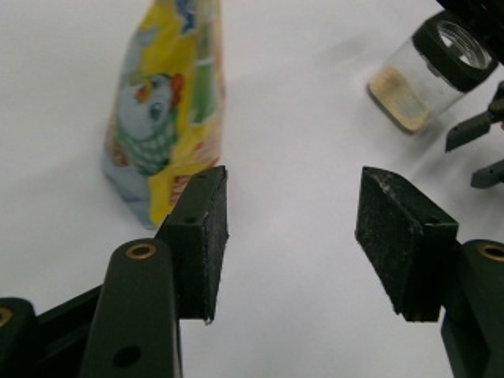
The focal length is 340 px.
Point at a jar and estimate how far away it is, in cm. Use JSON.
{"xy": [432, 74], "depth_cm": 29.8}
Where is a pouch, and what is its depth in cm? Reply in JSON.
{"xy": [166, 111], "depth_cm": 16.3}
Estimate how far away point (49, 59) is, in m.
0.233
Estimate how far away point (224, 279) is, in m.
0.216
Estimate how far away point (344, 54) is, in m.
0.368
